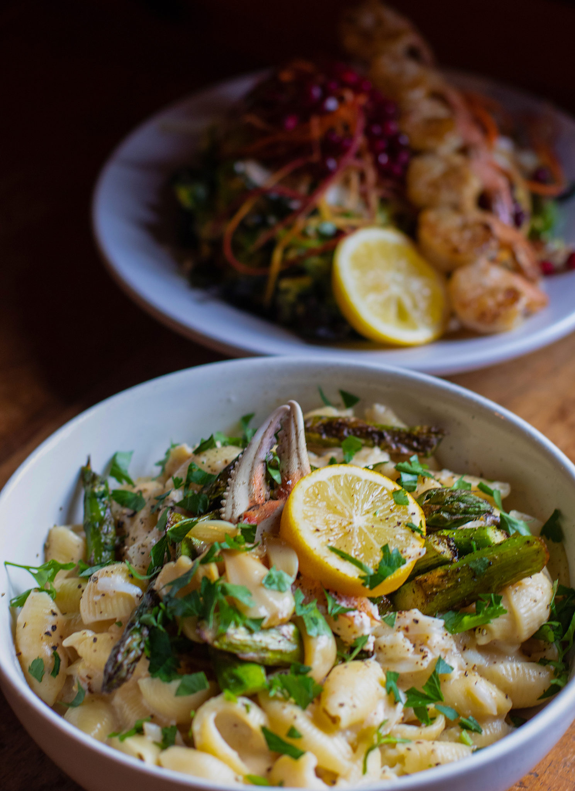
Question: How wide do my fingers need to spread to hold the chopped parsley at (40, 578), in inches? Answer in JSON.
Answer: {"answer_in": 0.6}

Question: Hey, how wide's the roasted asparagus spear at (473, 576), in inches? Answer in JSON.
Answer: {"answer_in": 0.6}

Question: distance camera the lemon slice at (351, 528)
Use inches. Answer in JSON.
Answer: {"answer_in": 16.3}

Question: What is the longest measurement of the roasted asparagus spear at (473, 576), in inches? Answer in JSON.
Answer: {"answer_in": 2.4}

Question: The lemon slice at (351, 528) less wide than 3.2 inches? Answer in JSON.
Answer: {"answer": true}

